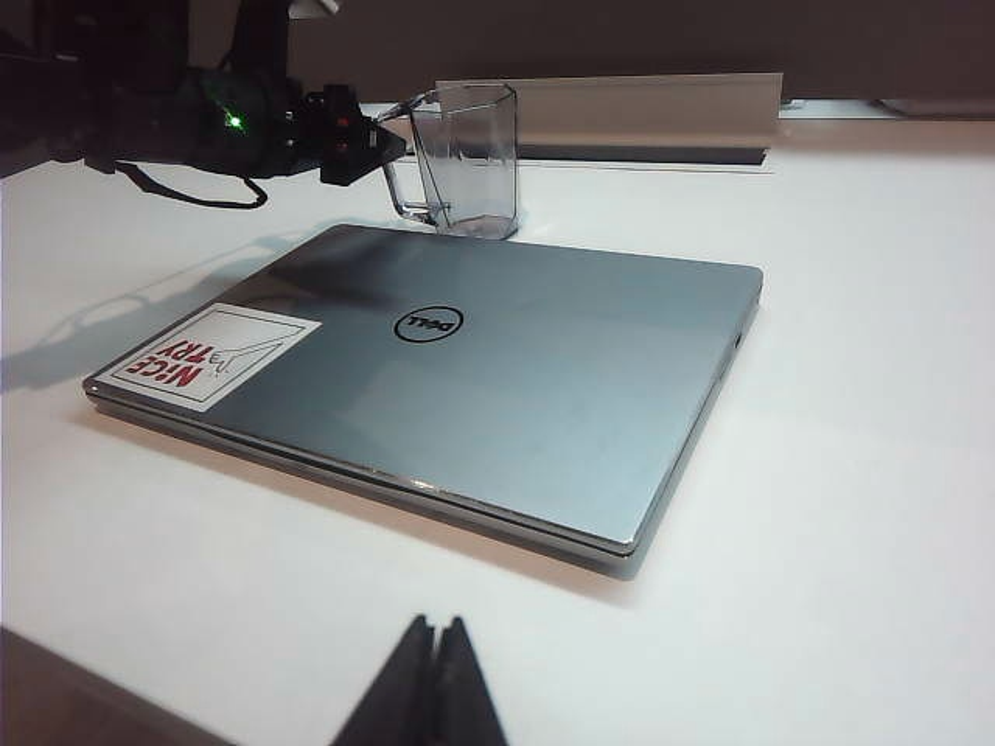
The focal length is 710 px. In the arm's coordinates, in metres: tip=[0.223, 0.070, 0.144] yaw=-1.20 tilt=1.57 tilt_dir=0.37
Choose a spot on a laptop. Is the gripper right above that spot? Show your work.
Laptop: pixel (516, 392)
Going straight down, the gripper lands: below the image
Offset right in the image ≈ -0.002 m
Offset up in the image ≈ 0.223 m
Image right, in the arm's axes = (cos(yaw), sin(yaw)) = (cos(-1.20), sin(-1.20)) = (0.362, -0.932)
Image up, in the arm's axes = (-sin(yaw), cos(yaw)) = (0.932, 0.362)
Move = offset right * image right + offset up * image up = -0.002 * (0.362, -0.932) + 0.223 * (0.932, 0.362) = (0.207, 0.083) m
Target = tip + move = (0.223, 0.070) + (0.207, 0.083) = (0.430, 0.153) m
Length of the move = sqrt(0.207^2 + 0.083^2) = 0.223 m
Lined up (within 0.02 m)? 0.223 >= 0.02, so no
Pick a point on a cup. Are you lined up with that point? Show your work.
Cup: pixel (464, 125)
Going straight down, the gripper lands: below the image
Offset right in the image ≈ -0.033 m
Offset up in the image ≈ 0.436 m
Image right, in the arm's axes = (cos(yaw), sin(yaw)) = (cos(-1.20), sin(-1.20)) = (0.362, -0.932)
Image up, in the arm's axes = (-sin(yaw), cos(yaw)) = (0.932, 0.362)
Move = offset right * image right + offset up * image up = -0.033 * (0.362, -0.932) + 0.436 * (0.932, 0.362) = (0.394, 0.189) m
Target = tip + move = (0.223, 0.070) + (0.394, 0.189) = (0.617, 0.259) m
Length of the move = sqrt(0.394^2 + 0.189^2) = 0.437 m
Lined up (within 0.02 m)? 0.437 >= 0.02, so no
